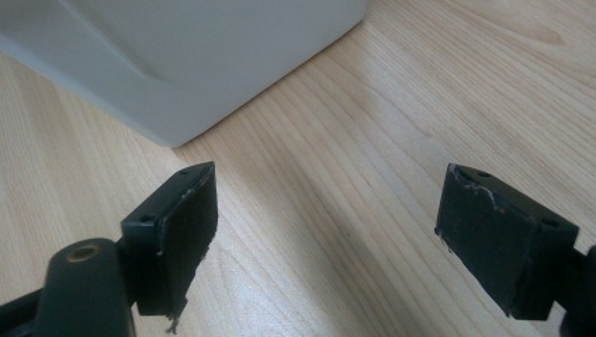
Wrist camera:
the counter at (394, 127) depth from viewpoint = 0.172 meters.
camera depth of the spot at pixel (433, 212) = 0.154 meters.
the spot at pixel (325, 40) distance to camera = 0.185 meters.
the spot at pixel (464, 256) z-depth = 0.087 meters.
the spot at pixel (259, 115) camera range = 0.189 meters.
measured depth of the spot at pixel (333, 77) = 0.189 meters.
